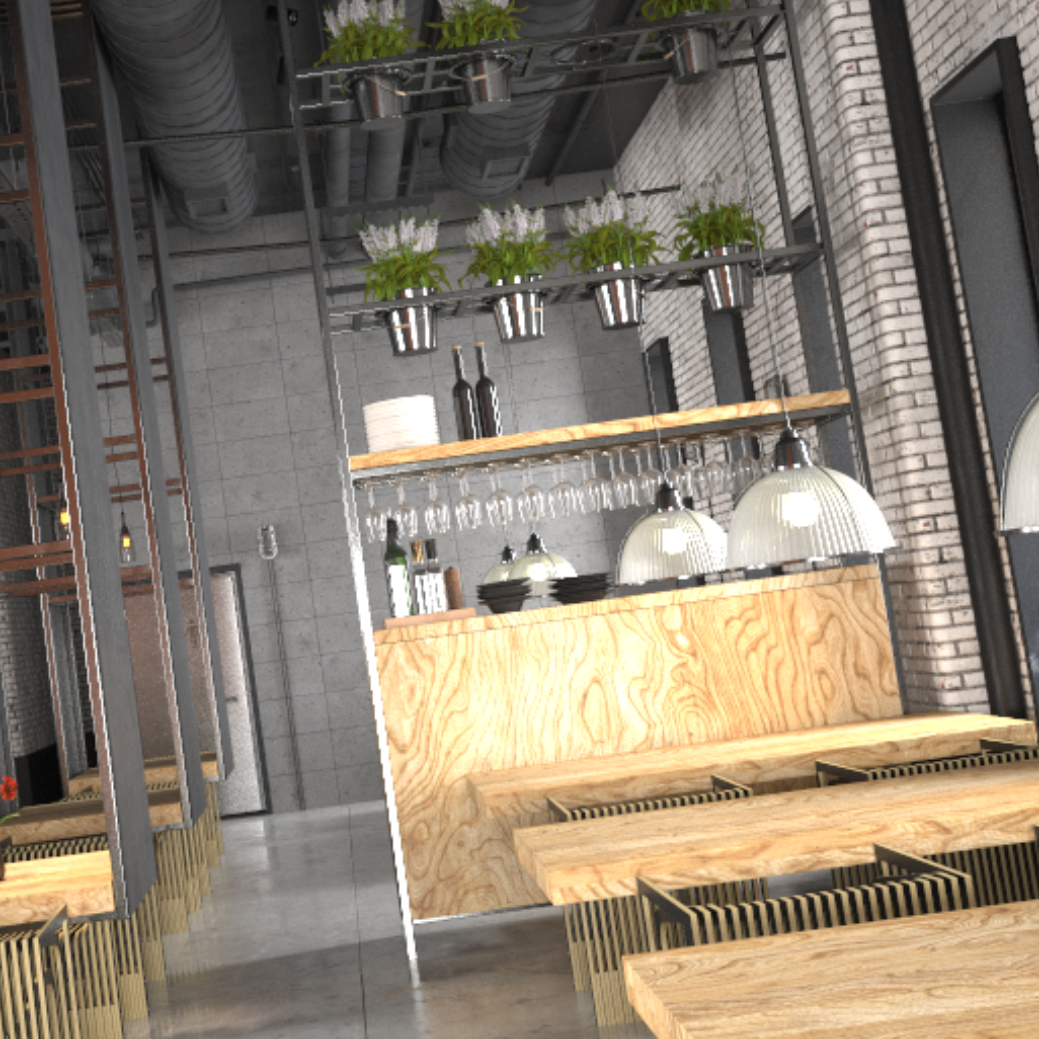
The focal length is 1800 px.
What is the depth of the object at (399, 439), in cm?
835.8
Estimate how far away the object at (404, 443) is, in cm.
835.5
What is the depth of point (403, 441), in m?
8.34
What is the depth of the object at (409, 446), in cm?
835.2
